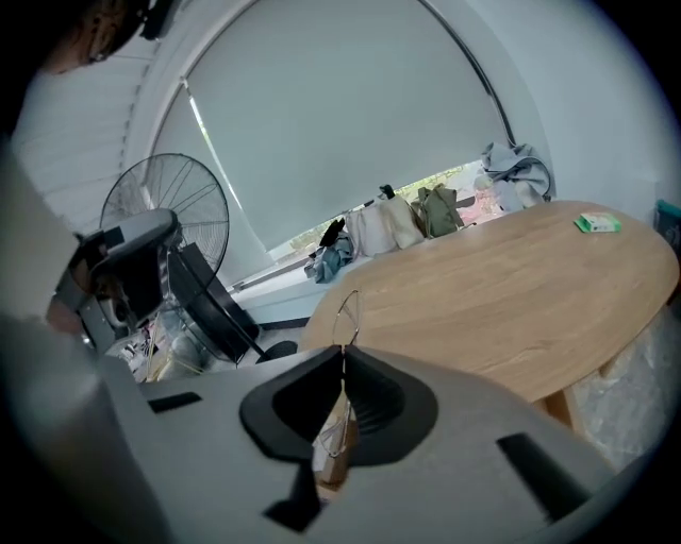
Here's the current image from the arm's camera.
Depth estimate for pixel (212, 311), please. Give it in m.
around 1.096 meters
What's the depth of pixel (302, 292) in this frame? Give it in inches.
around 40.0 inches
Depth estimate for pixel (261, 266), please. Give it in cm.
around 129.8 centimeters
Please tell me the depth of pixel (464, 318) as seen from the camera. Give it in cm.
around 21.6 centimeters
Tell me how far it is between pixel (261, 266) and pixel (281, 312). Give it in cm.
around 44.2 centimeters
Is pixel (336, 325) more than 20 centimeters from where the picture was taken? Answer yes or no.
yes
